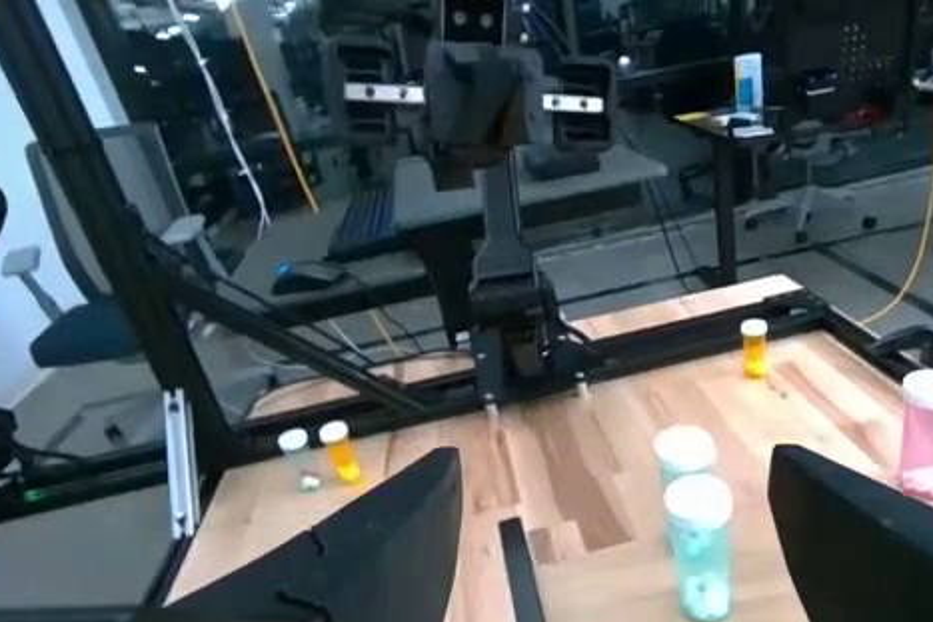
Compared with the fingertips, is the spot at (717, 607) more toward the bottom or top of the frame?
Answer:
The spot at (717, 607) is nearer the bottom of the frame than the fingertips.
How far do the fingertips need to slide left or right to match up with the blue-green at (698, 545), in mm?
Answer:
Should be 42 millimeters right.
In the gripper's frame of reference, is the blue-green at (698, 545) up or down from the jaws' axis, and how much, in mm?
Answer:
Move 102 millimeters down.
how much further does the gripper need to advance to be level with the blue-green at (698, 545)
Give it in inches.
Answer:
About 4.6 inches.
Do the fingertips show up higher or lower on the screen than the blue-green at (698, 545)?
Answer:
In the frame, the fingertips appear higher than the blue-green at (698, 545).
